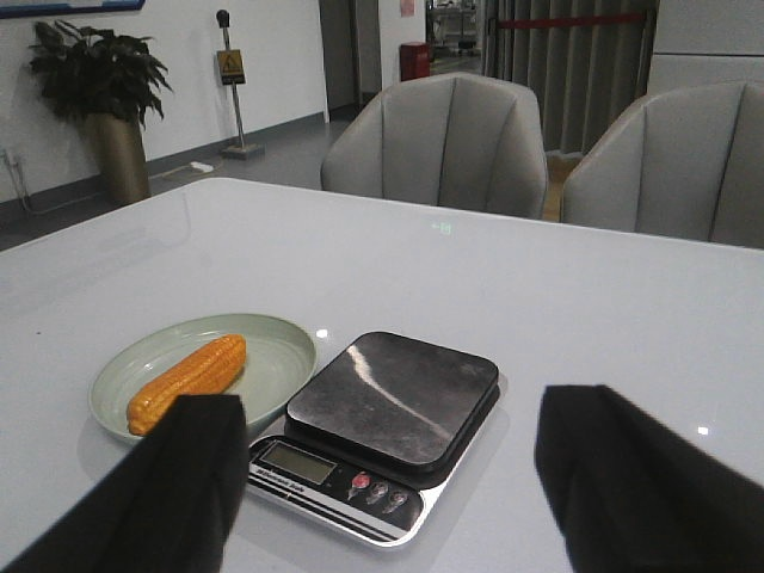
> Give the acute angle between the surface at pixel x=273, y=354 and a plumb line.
80°
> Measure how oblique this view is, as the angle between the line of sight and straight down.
64°
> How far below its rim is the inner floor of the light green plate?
2.2cm
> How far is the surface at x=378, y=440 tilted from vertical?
89°
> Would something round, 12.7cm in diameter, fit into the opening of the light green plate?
Yep
